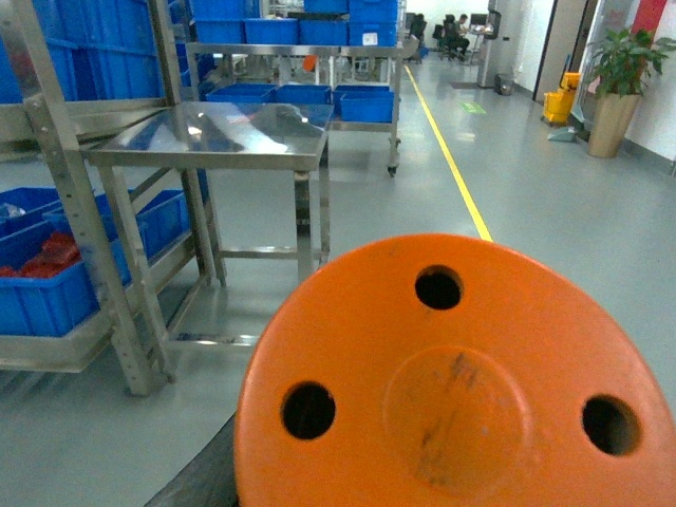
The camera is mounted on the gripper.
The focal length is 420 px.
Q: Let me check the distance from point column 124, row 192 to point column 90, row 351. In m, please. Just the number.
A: 0.431
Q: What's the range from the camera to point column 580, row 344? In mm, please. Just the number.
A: 73
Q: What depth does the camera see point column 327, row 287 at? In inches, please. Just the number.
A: 3.2
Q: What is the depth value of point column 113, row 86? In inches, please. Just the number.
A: 49.1
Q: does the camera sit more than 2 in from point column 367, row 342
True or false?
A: True
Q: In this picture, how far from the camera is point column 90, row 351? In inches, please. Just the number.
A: 44.1
